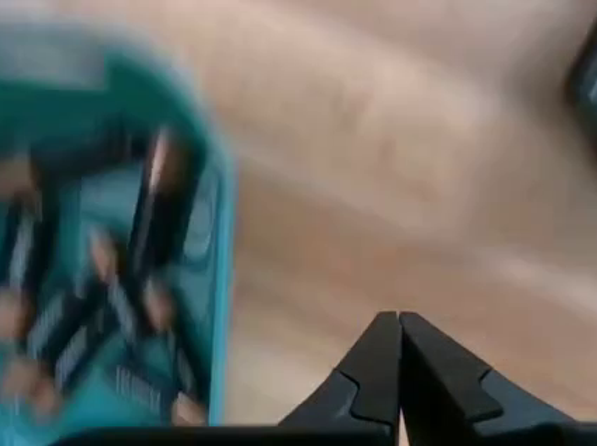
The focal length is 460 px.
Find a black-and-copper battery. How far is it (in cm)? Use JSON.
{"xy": [31, 225], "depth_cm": 17.0}
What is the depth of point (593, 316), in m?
0.180
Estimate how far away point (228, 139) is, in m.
0.170
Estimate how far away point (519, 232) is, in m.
0.176
